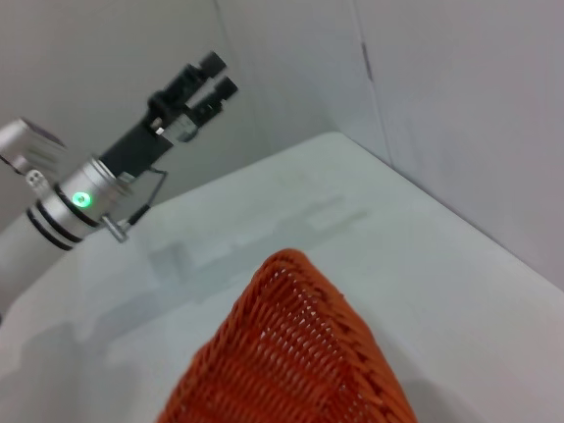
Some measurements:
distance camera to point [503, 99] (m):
0.457
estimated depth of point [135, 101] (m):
1.182
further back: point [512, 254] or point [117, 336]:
point [117, 336]
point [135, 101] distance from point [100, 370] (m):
0.698
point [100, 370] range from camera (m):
0.605
